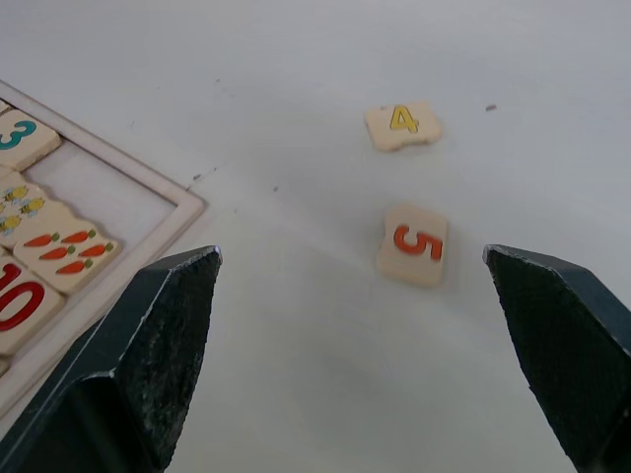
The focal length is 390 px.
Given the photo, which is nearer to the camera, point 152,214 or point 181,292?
point 181,292

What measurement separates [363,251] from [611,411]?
0.11 metres

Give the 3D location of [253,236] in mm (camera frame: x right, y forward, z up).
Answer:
(-27, 170, -1)

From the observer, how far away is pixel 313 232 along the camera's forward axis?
6.74 inches

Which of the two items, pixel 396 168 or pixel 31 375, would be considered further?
pixel 396 168

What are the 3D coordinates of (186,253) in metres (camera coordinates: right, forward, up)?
(-0.031, 0.094, -0.005)

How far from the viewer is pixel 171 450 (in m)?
0.07

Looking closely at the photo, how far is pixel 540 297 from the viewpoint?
3.05 inches

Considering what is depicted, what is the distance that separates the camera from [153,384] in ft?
0.21

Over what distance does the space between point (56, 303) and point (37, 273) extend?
0.02 metres

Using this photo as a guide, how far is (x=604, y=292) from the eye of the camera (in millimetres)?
69

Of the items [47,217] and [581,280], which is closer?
[581,280]

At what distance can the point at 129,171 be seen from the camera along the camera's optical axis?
186 mm

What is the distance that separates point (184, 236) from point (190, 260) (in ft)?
0.30

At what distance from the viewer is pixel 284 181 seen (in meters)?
0.19

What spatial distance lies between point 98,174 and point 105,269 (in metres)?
0.05

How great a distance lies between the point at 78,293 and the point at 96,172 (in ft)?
0.21

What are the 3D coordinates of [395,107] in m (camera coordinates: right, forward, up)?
(0.045, 0.215, 0.071)

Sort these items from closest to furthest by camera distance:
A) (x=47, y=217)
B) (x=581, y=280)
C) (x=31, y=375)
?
(x=581, y=280) < (x=31, y=375) < (x=47, y=217)

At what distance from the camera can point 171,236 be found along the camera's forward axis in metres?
0.17

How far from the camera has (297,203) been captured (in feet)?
0.59

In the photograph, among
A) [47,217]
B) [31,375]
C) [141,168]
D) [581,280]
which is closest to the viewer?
[581,280]
